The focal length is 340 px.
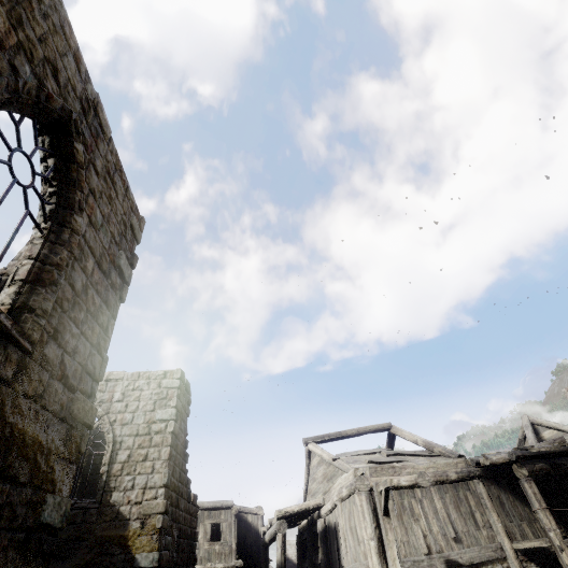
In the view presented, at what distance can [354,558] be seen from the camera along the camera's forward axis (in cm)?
1189

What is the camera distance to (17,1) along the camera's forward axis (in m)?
4.13

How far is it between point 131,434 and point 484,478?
534 inches

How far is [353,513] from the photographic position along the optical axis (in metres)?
12.3

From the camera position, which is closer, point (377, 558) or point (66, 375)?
point (66, 375)

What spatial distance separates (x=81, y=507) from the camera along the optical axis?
10.2 metres

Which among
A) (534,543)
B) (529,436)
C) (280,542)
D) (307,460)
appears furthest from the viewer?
(529,436)

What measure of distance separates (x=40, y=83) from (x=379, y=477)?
14.4 m

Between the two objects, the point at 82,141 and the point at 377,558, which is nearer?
the point at 82,141

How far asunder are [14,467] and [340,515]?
43.1ft

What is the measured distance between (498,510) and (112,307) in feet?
49.8

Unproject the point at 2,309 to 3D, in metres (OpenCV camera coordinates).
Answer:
(-3.21, 0.30, 3.90)

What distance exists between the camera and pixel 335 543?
13.6m

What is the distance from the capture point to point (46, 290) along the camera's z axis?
4.33 metres

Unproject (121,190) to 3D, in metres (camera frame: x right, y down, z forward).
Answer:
(-3.27, -1.84, 6.97)

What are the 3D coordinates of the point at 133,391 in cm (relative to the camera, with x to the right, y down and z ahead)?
(-565, 404, 1268)

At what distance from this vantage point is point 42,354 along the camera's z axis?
420cm

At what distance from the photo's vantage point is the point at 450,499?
12532mm

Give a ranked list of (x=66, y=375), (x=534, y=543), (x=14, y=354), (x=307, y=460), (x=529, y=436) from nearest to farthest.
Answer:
(x=14, y=354) → (x=66, y=375) → (x=534, y=543) → (x=307, y=460) → (x=529, y=436)

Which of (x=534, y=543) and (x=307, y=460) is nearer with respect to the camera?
(x=534, y=543)

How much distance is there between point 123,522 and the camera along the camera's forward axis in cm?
1005

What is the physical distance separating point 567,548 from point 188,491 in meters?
12.9

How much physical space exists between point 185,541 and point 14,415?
40.7 ft
